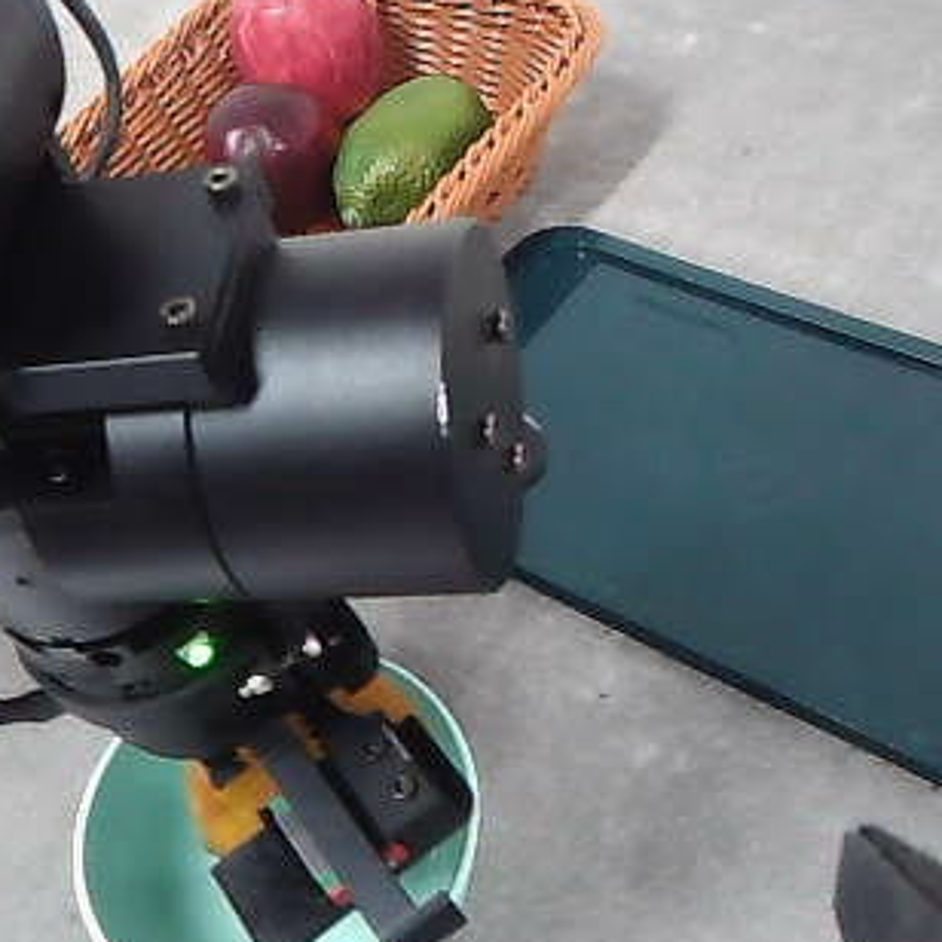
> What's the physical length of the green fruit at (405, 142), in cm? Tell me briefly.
7.3 cm or so.
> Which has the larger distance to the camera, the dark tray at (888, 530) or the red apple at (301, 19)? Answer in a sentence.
My answer is the red apple.
